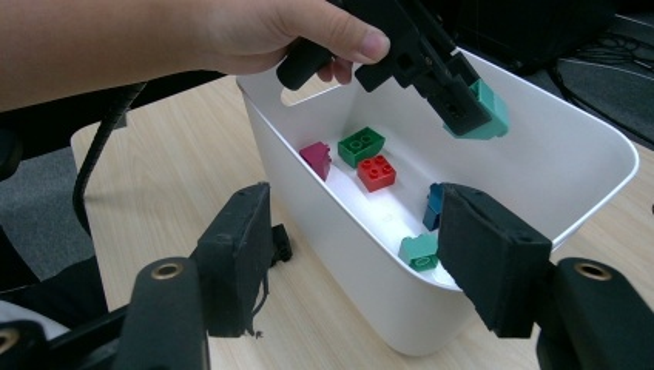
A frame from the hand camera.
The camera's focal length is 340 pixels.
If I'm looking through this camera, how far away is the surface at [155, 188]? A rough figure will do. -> About 396 millimetres
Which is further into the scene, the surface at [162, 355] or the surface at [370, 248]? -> The surface at [370, 248]
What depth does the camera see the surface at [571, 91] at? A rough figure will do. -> About 1518 millimetres
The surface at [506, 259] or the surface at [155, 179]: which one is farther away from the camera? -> The surface at [155, 179]
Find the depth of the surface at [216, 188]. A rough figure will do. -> About 393 millimetres
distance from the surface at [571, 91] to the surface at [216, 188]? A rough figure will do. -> About 1734 millimetres
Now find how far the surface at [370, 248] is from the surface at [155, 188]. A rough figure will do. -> About 315 millimetres
